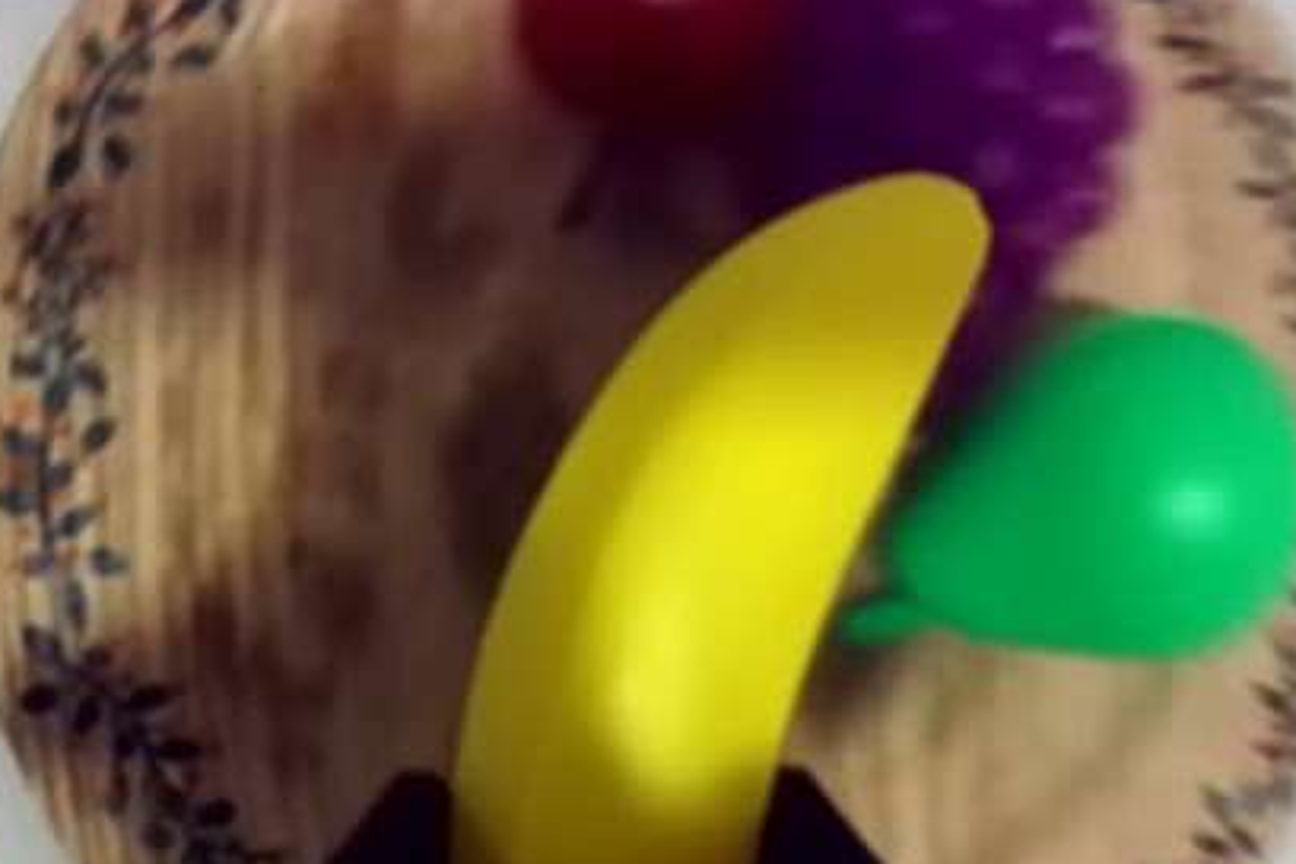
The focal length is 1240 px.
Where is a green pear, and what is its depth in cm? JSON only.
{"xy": [1116, 493], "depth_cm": 19.0}
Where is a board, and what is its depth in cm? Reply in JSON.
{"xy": [182, 462], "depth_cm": 20.6}
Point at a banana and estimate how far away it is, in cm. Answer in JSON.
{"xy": [706, 621], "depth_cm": 11.5}
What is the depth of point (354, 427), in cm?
21.5
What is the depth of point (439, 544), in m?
0.220
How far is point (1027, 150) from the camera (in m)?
0.186
